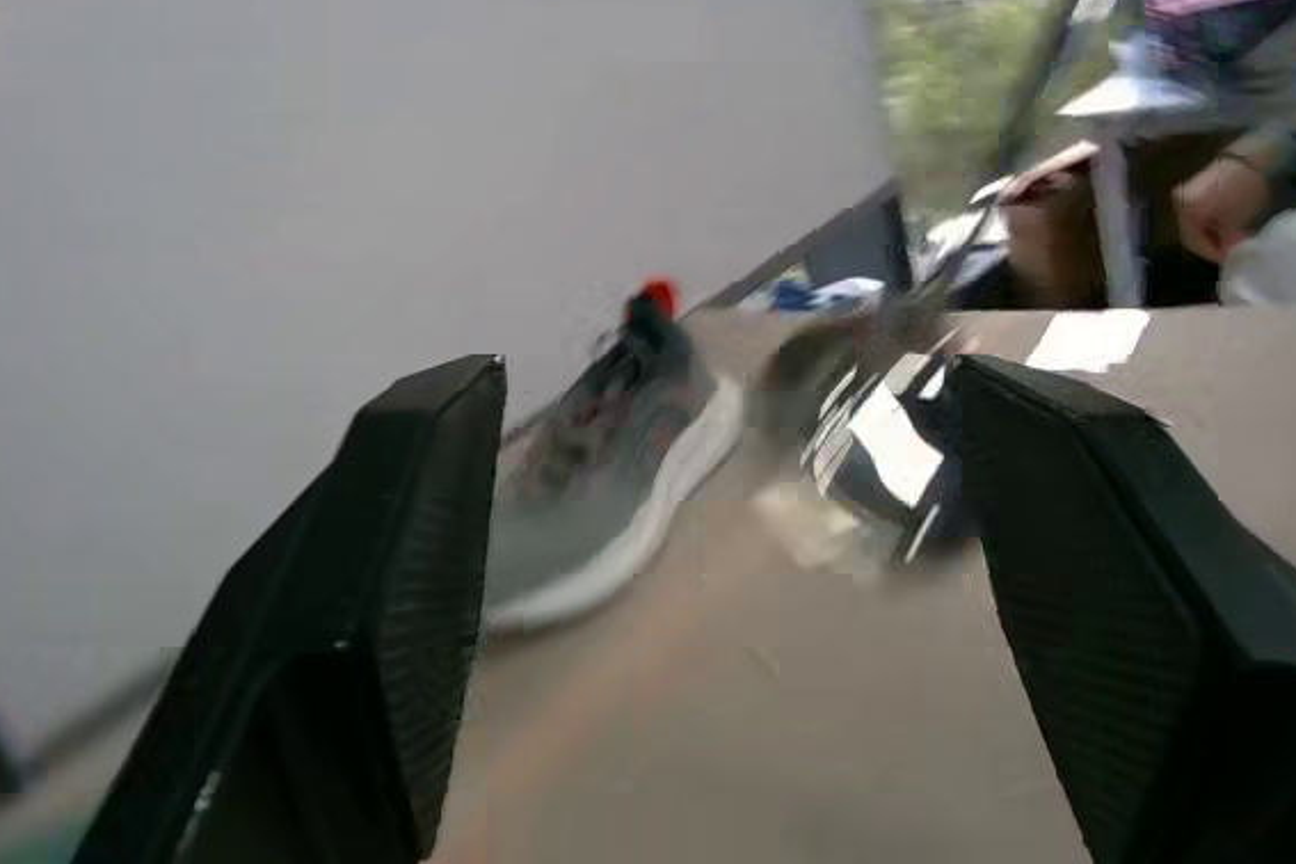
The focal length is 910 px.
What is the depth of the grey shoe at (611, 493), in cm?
57.3
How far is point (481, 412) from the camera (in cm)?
9.2
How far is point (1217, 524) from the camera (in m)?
0.066
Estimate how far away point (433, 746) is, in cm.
7.2
